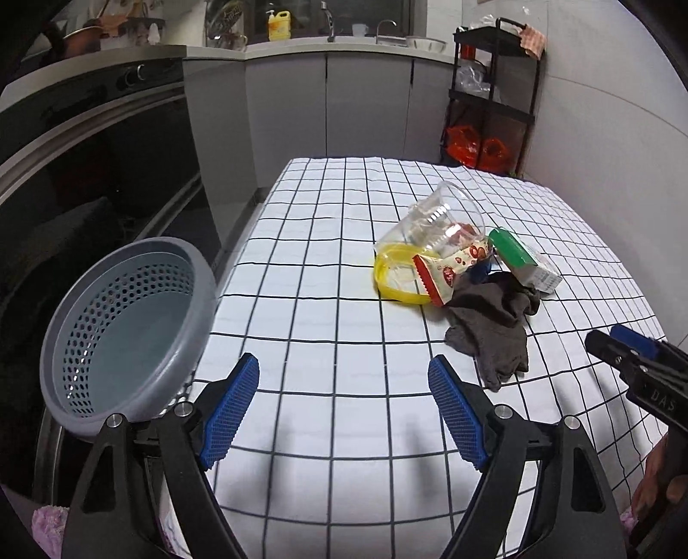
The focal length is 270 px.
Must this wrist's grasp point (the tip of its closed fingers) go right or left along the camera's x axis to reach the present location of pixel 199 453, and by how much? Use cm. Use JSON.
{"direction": "left", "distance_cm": 4.1}

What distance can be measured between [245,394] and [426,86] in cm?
122.0

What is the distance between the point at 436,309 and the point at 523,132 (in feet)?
2.91

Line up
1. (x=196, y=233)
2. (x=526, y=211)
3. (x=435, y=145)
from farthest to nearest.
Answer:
(x=435, y=145) → (x=196, y=233) → (x=526, y=211)

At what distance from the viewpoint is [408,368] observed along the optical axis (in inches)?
7.67

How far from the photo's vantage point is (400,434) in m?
0.16

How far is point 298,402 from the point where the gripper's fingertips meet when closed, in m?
0.07

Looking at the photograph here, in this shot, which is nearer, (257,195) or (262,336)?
(262,336)

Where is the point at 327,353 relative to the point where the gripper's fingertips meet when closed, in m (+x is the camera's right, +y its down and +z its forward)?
(-0.013, 0.018, 0.073)

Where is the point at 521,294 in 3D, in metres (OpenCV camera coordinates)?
(0.164, 0.007, 0.205)

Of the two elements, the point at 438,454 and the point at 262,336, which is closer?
the point at 438,454

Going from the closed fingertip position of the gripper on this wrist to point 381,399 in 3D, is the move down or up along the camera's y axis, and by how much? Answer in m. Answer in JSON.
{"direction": "down", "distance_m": 0.046}

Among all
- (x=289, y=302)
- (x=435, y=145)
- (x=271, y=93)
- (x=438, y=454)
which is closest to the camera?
(x=438, y=454)

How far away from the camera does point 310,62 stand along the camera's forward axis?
2.553 feet

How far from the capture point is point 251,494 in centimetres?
12.2

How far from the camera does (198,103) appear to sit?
1.790ft

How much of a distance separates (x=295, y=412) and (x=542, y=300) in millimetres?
286

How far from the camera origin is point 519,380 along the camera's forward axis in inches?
7.08

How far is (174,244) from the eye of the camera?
0.27 meters

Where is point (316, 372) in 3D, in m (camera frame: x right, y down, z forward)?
(-0.022, 0.064, 0.192)

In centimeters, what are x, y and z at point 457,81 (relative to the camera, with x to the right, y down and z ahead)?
(43.8, -80.0, 72.4)

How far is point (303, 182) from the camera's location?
1.417 ft

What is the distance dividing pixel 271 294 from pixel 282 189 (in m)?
0.24

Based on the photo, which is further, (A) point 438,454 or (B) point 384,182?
(B) point 384,182

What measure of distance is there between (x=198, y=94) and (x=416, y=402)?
881mm

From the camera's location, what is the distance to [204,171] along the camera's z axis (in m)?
0.67

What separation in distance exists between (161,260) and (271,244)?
157 millimetres
